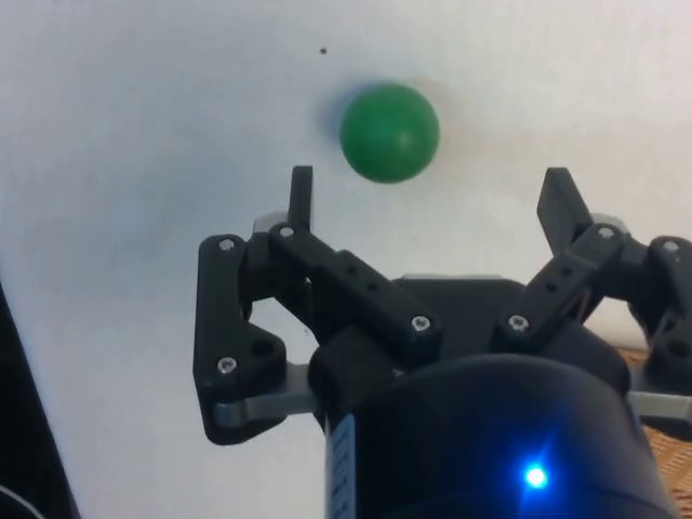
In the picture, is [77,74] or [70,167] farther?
[70,167]

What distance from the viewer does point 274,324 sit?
0.41 metres

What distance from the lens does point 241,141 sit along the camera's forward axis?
32.8cm

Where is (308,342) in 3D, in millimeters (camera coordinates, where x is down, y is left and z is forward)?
(46, 25, 422)

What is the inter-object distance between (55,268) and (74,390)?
0.12m

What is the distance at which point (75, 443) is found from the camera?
508 millimetres

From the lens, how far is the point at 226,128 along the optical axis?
32.3 centimetres

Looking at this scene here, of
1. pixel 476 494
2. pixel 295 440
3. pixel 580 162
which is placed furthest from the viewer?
pixel 295 440

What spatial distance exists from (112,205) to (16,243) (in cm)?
6.7

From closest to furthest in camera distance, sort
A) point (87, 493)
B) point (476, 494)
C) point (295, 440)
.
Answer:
point (476, 494), point (295, 440), point (87, 493)

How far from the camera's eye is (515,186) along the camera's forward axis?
1.119 feet

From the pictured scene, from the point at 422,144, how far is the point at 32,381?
333 millimetres

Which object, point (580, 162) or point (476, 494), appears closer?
point (476, 494)

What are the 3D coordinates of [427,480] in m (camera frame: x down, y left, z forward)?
(0.032, -0.012, 0.100)

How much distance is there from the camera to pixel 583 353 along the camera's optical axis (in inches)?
5.29

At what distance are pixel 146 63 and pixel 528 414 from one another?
0.849ft

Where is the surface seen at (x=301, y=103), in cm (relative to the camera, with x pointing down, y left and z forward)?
(-8.0, 2.2, 31.3)

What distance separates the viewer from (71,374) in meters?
0.45

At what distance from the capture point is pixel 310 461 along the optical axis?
516 mm

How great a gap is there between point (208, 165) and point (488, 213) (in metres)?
0.15

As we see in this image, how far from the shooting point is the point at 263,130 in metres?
0.32

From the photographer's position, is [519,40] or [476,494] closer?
[476,494]
